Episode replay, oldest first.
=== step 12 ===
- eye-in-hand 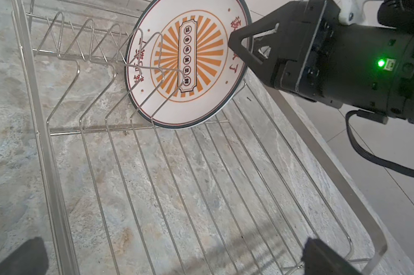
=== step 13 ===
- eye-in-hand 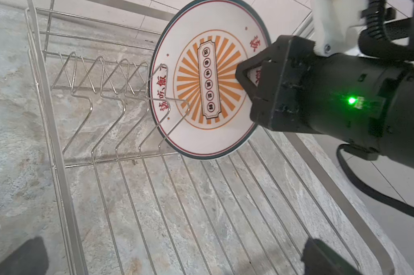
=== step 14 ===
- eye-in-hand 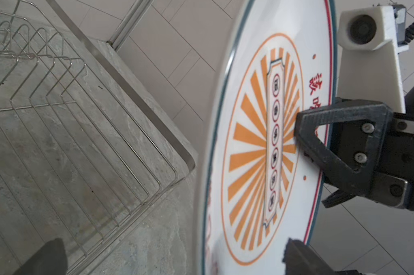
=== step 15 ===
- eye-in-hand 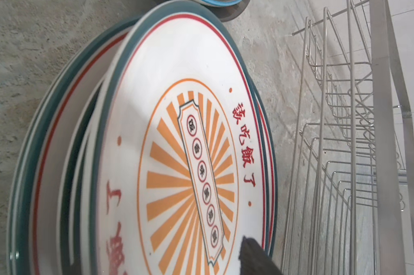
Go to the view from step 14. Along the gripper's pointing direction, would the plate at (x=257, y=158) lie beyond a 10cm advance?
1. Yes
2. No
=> 2. No
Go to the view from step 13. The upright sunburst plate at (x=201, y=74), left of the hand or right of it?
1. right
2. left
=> 1. right
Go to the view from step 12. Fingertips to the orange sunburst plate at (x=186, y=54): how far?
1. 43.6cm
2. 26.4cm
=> 2. 26.4cm
